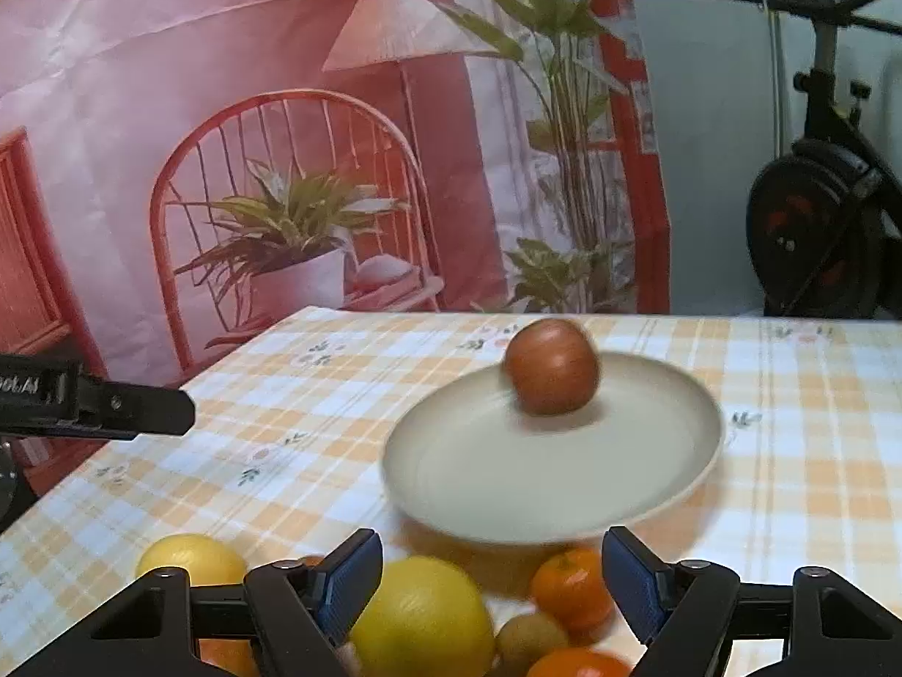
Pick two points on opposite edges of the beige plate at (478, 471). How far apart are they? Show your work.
Physical size: about 19.0 cm
Opposite edges: (382, 471), (724, 430)
Size in pixels = sqrt((724 - 382)^2 + (471 - 430)^2) = 344 px
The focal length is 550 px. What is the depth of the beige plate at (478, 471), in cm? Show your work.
Depth = focal length * physical size / size in pixels = 550 * 19.0 / 344 = 30.4 cm
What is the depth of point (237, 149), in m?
0.625
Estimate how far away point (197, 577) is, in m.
0.223
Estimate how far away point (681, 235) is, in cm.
141.5
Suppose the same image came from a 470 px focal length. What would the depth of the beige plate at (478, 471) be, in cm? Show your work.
Depth = focal length * physical size / size in pixels = 470 * 19.0 / 344 = 26.0 cm
